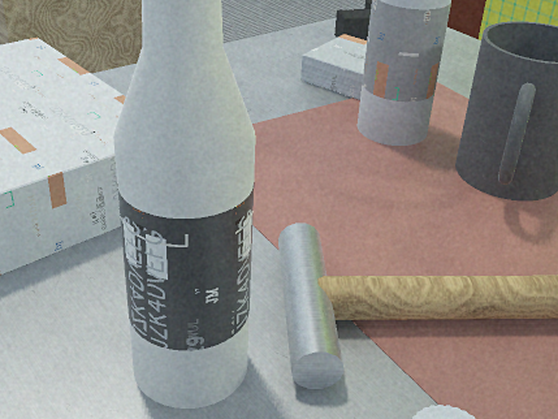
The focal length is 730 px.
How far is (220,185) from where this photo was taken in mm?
294

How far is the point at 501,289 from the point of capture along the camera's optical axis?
1.349ft

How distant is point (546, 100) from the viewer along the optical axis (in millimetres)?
488

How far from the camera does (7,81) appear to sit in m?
0.53

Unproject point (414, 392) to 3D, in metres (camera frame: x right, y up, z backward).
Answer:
(0.070, -0.095, -0.378)

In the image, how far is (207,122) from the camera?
28.3 cm

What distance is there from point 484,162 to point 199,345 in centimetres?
28.5

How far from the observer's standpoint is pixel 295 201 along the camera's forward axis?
519 mm

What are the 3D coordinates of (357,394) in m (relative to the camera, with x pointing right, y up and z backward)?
(0.040, -0.095, -0.375)

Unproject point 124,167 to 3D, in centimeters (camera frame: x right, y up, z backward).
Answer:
(-6.3, 1.7, -29.6)

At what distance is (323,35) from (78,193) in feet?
1.41

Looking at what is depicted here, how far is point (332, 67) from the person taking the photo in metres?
0.66

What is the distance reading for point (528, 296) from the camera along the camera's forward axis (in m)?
0.41

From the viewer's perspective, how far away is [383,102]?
57.7 cm
